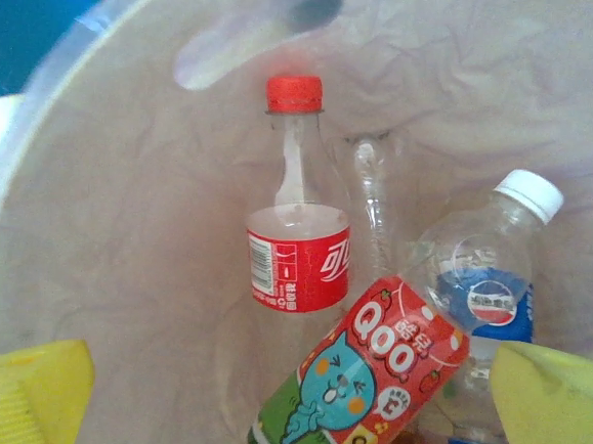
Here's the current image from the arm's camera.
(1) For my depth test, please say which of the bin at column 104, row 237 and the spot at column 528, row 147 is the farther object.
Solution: spot at column 528, row 147
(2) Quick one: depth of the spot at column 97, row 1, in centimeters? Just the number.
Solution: 30.1
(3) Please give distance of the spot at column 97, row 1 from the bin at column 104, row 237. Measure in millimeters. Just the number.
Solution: 224
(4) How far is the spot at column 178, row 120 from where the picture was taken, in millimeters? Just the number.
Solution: 203
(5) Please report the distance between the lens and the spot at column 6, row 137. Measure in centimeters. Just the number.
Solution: 13.6
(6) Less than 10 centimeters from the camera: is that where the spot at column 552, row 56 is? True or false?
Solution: false
